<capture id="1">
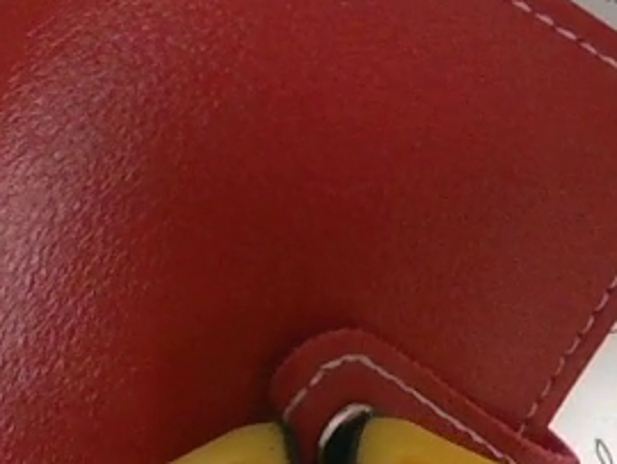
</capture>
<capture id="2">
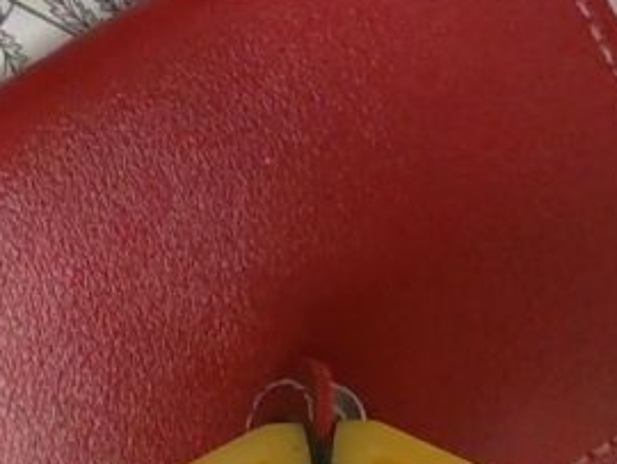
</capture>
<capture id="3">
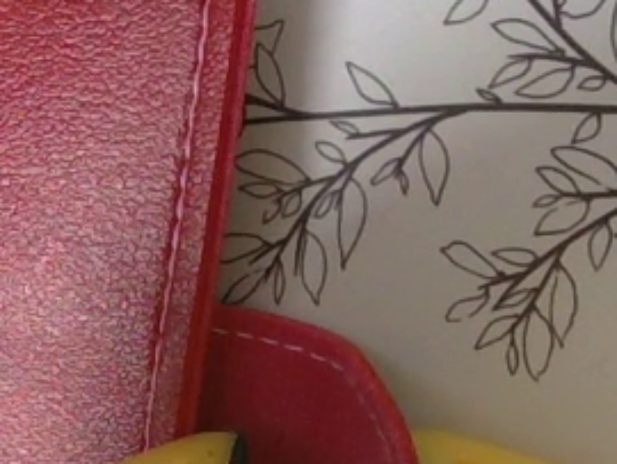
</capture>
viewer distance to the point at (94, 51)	0.081m.
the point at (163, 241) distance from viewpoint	0.084m.
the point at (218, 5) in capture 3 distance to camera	0.076m.
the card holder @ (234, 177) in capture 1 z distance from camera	0.090m.
